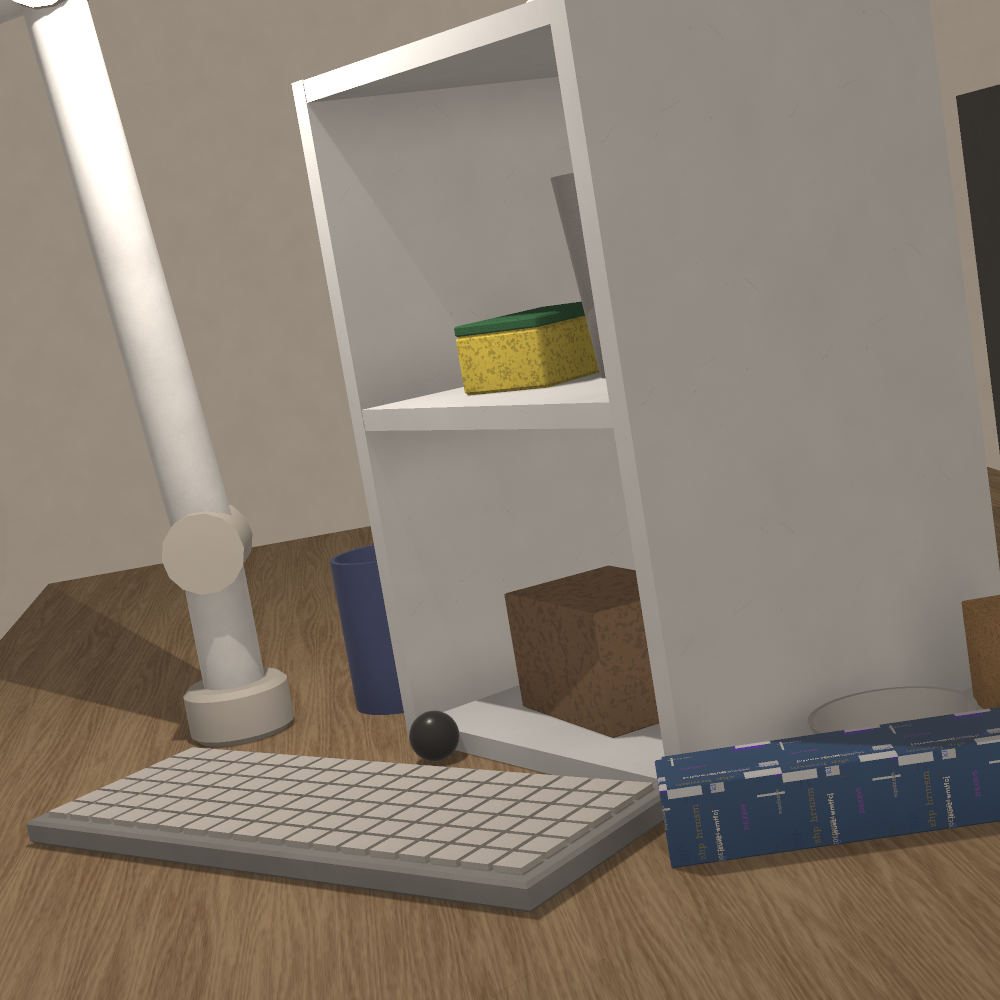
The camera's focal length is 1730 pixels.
Q1. Is the box @ [584, 651] less than 200 centimeters away from where the picture was taken?
A1. yes

Q2. Which has more distance from the camera: the keyboard @ [363, 823] or the spot at [12, 98]?
A2. spot at [12, 98]

Q3. Which is the far one, the ball @ [434, 735] or the spot at [867, 835]?
A3. ball @ [434, 735]

Q4. which of the spot at [709, 660] and the spot at [364, 653] does the camera see from farther away
A4. spot at [364, 653]

Q5. Would you say the sponge @ [526, 350] sits under 180 centimeters away from the camera?
A5. yes

Q6. Based on this photo, what's the distance between the ball @ [434, 735] and the keyboard @ [363, 823], in centimeters? Number only.
A6. 13.7

